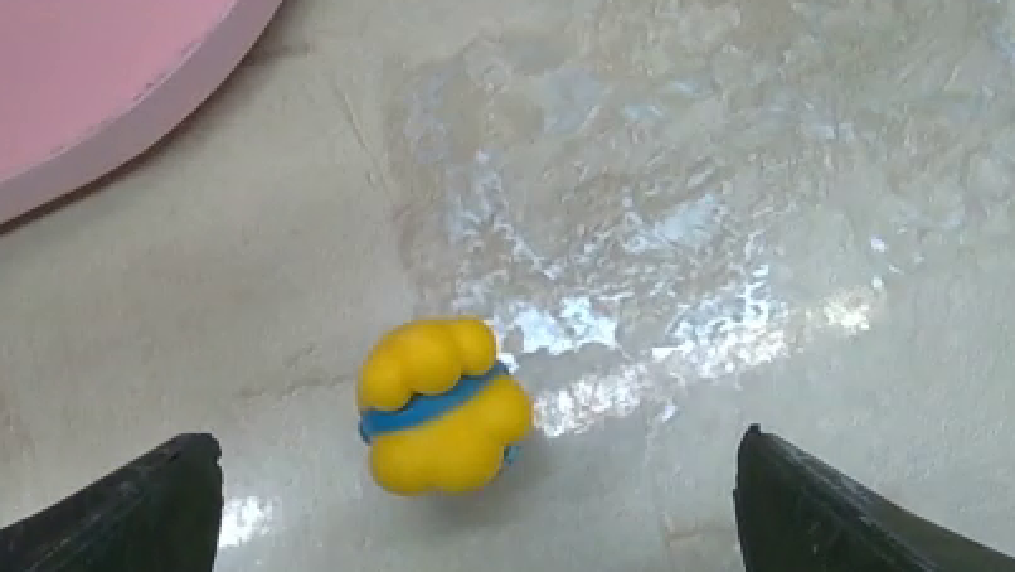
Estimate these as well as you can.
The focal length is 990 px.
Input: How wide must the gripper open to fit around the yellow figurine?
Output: approx. 1.1 inches
